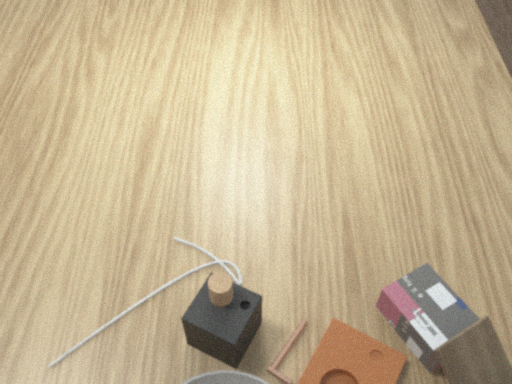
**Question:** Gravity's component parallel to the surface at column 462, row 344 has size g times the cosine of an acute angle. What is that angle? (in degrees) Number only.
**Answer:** 54

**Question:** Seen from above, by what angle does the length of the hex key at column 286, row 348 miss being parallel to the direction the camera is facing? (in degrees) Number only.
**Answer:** 35

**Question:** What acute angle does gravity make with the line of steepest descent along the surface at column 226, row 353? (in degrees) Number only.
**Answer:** 0

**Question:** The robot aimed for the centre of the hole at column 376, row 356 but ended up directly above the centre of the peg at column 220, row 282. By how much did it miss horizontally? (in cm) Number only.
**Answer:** 20

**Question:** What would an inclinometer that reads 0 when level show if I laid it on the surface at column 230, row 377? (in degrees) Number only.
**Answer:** 62

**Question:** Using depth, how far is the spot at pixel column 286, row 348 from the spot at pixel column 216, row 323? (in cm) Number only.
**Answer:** 11

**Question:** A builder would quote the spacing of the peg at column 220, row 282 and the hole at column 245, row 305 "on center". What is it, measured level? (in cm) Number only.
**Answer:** 3

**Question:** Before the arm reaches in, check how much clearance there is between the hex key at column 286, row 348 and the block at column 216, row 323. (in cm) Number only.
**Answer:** 3

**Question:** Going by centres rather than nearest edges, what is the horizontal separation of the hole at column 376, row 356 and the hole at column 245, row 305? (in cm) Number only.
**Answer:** 17

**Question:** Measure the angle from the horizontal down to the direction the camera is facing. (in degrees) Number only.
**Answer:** 51

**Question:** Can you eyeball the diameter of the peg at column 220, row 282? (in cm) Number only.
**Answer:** 3

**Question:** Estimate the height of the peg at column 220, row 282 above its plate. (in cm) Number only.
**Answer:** 3

